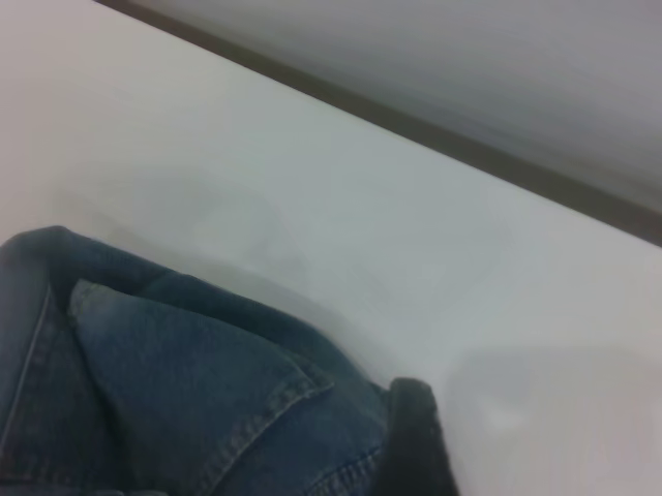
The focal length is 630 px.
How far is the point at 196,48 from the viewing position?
0.48 meters

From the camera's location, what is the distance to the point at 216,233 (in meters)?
0.43

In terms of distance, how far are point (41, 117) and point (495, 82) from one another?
332 mm

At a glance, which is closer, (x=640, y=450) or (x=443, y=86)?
(x=640, y=450)

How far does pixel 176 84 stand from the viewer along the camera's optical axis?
1.542 feet

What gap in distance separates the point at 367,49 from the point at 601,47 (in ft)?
0.55

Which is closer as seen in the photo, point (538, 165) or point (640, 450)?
point (640, 450)

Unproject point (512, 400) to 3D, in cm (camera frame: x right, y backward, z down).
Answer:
(10.9, -36.9, 8.6)

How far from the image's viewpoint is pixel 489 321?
38.5 cm

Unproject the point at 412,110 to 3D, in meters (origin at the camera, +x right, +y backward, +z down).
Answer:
(0.066, -0.480, -0.109)

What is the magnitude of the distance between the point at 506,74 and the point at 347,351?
0.21 meters

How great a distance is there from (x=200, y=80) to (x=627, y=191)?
0.32m

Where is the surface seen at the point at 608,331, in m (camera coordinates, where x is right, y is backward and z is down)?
(0.167, -0.375, 0.046)

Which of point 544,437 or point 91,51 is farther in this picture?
point 91,51

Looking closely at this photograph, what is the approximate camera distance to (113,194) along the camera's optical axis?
1.476 ft

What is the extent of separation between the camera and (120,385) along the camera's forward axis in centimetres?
34.5

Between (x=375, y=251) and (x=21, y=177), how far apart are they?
267 mm

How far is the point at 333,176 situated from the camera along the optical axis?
0.43 metres

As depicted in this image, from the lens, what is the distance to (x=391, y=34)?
1.438 feet

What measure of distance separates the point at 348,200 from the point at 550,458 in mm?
199

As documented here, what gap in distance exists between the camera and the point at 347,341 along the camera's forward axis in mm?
393
